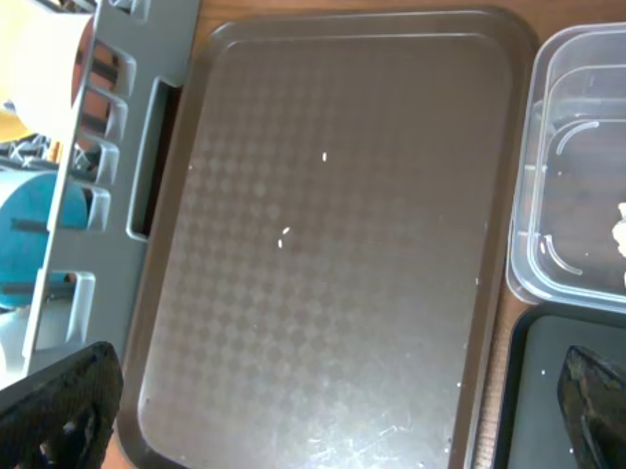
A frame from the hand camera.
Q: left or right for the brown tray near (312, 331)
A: Left.
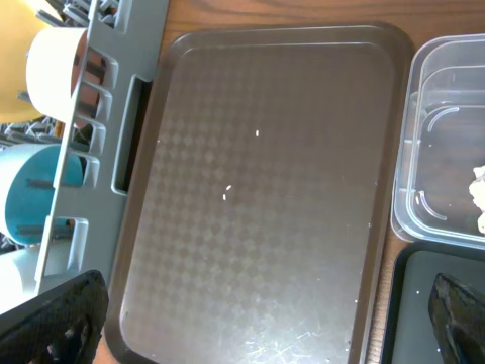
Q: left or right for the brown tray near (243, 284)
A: Left.
